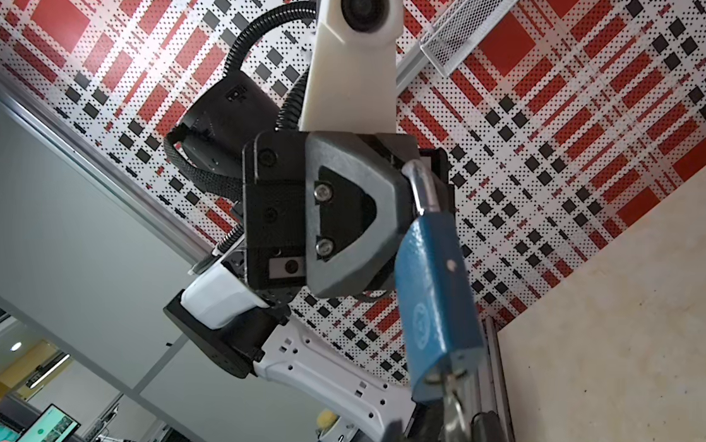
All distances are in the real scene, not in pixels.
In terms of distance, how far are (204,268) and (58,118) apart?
0.529 metres

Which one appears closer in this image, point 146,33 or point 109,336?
point 146,33

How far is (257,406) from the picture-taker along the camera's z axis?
102.1cm

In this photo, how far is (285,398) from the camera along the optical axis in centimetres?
99.8

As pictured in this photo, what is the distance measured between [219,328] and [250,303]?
0.297ft

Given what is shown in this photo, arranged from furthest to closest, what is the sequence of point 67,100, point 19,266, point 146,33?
point 19,266, point 67,100, point 146,33

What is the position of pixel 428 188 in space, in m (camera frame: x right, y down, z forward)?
(0.023, -0.009, 0.119)

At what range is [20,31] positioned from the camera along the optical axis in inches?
30.83

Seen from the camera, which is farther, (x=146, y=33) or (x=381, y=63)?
(x=146, y=33)

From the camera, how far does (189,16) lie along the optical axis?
0.715 m

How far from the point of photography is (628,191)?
2.161 ft

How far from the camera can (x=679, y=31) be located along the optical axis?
0.559 metres

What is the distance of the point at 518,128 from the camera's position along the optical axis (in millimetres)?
664

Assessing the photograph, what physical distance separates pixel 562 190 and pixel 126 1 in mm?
757

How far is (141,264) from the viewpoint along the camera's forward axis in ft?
3.015

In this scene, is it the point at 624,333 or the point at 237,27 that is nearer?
the point at 624,333

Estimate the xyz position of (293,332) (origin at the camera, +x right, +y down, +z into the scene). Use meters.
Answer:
(-0.065, 0.127, 0.549)

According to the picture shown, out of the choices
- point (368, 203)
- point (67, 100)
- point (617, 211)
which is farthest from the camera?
point (67, 100)

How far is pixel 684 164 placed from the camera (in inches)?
24.50

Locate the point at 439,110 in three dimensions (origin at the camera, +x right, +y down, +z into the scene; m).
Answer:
(0.148, -0.170, 0.681)

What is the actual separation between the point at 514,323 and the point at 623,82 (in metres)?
0.418

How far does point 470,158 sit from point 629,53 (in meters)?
0.291

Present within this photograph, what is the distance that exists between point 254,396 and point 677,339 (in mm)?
851
